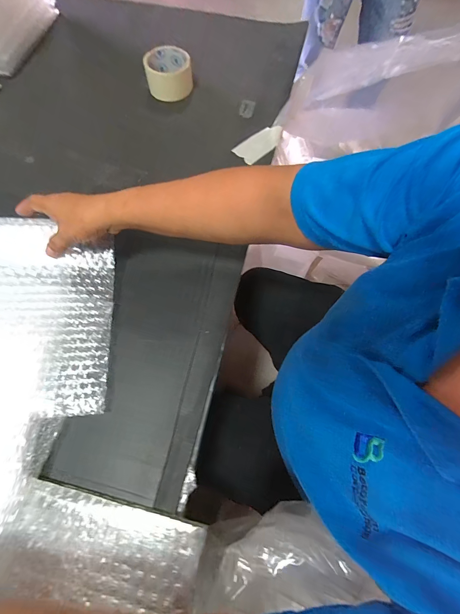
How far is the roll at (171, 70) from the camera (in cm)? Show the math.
Opposite edges: (168, 45), (168, 103)
True size ≈ 11.4 cm
Apparent size = 103 − 45 = 58 px
Focal length ≈ 290 px
Distance = focal length × true size ÷ apparent size = 290 × 11.4 ÷ 58 = 57.0 cm
